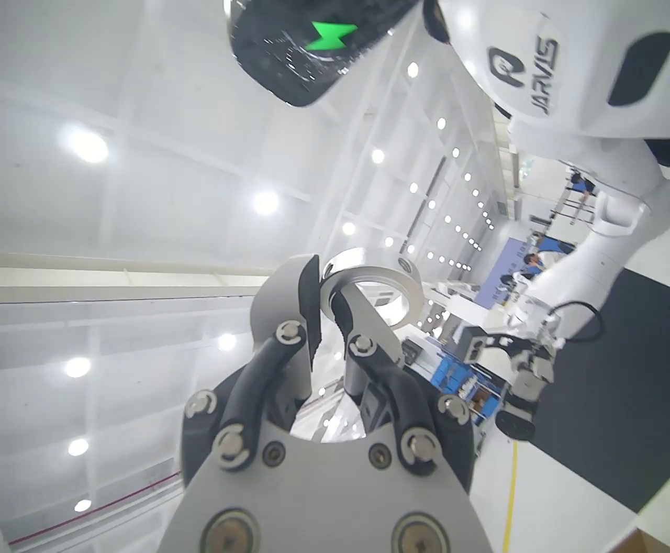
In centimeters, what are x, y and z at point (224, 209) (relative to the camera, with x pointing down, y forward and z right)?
(-147.5, 517.1, -213.9)

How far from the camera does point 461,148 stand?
8099mm

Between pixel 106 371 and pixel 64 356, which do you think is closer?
pixel 64 356

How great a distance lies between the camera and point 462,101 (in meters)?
7.347

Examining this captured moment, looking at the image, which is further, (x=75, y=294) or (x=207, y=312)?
(x=207, y=312)

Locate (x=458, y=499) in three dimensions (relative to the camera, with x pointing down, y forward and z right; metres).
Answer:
(0.048, 0.051, 0.029)

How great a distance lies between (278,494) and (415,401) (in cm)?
4.1

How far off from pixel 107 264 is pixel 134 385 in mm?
2673

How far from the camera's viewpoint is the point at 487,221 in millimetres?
8427

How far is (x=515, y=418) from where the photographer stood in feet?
1.261

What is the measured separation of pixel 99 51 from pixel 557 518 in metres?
7.272

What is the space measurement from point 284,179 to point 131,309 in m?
4.060

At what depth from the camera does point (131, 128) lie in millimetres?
3809

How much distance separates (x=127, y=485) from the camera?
566.6 cm

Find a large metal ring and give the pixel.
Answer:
[373, 282]

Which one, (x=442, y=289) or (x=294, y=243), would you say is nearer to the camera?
(x=294, y=243)

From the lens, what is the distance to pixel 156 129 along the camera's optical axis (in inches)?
157.27

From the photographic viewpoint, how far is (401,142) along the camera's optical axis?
22.991ft
